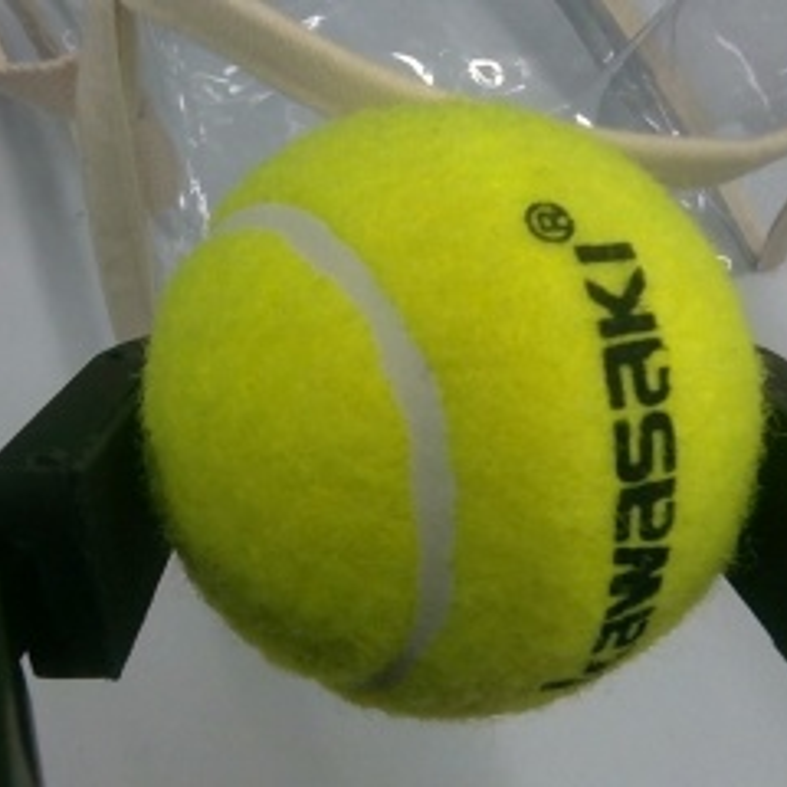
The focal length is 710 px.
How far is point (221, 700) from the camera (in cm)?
25.6
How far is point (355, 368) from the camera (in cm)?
6.2
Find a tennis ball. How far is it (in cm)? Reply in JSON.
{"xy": [457, 401], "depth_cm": 6.0}
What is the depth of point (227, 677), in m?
0.259
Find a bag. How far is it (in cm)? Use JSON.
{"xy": [732, 90], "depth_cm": 30.0}
